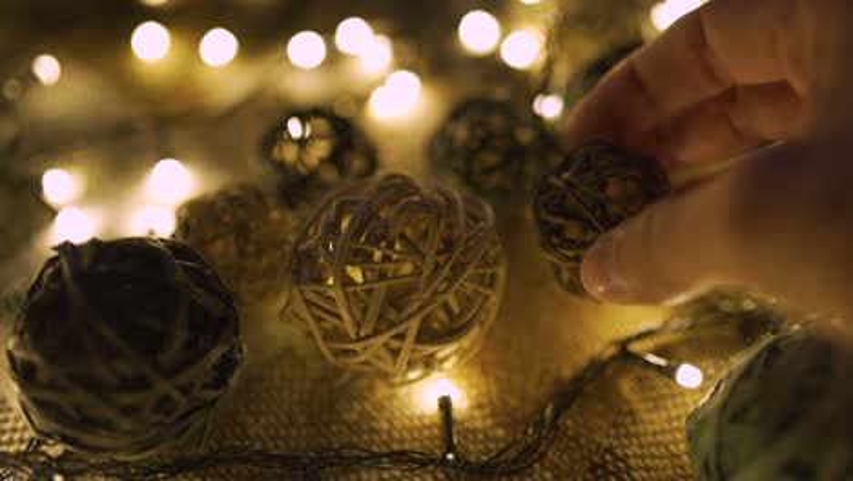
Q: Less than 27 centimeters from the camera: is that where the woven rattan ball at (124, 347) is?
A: Yes.
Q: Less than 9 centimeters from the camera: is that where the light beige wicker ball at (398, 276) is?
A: No.
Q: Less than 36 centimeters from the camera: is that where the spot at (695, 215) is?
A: Yes.
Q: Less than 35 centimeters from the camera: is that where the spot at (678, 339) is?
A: Yes.
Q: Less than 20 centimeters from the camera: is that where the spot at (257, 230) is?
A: No.
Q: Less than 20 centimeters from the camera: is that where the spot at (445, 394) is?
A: No.
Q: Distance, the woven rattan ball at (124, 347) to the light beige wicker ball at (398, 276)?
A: ~5.5 centimeters.
